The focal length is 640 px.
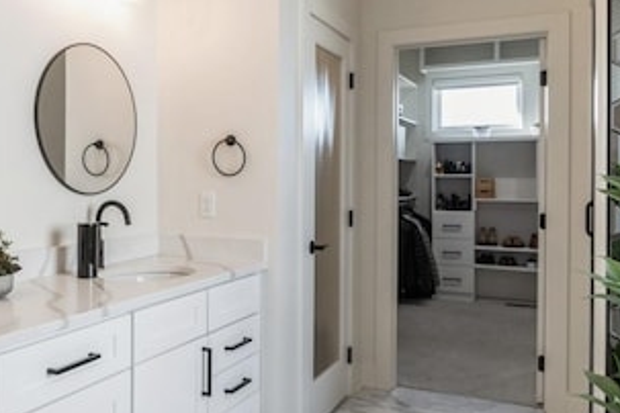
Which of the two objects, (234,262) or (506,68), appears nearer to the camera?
(234,262)

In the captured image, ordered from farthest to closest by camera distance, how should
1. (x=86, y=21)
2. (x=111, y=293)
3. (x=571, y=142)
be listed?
(x=571, y=142), (x=86, y=21), (x=111, y=293)

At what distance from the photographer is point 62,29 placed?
236 centimetres

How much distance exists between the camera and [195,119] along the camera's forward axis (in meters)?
2.91

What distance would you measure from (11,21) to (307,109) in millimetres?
1431

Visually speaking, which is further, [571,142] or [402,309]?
[402,309]

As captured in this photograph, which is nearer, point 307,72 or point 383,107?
point 307,72

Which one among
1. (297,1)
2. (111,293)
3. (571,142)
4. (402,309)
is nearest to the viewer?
(111,293)

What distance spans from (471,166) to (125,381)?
570 centimetres

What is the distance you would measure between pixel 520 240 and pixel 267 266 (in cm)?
473

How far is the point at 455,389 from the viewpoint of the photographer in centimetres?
407

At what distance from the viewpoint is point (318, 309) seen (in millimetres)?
3463

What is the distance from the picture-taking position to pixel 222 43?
2834 millimetres

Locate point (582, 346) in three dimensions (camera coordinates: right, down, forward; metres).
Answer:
(1.39, 0.72, 3.64)

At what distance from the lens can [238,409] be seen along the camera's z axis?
2.59 metres

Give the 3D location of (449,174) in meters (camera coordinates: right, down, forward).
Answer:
(1.43, -0.35, 7.08)

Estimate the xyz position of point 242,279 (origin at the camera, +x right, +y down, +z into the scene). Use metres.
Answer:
(-0.28, 0.29, 2.60)

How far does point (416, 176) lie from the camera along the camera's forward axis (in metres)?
7.25

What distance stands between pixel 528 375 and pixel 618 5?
280 centimetres

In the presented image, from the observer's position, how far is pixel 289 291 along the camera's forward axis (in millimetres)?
2931

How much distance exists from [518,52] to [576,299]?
3778 mm

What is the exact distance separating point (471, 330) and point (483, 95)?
107 inches

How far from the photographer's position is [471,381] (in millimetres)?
4235
